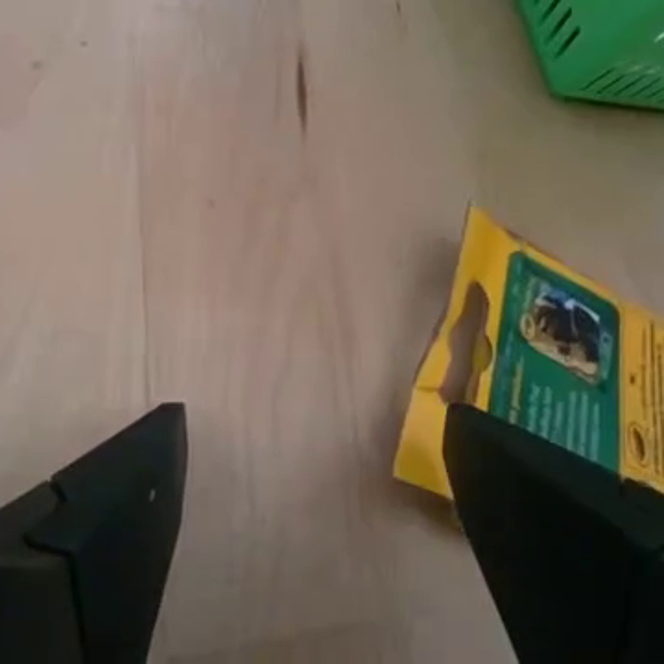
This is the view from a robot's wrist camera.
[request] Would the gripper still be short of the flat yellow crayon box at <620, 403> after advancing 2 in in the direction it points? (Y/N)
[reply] N.
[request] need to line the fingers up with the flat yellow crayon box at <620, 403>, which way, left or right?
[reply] Right.
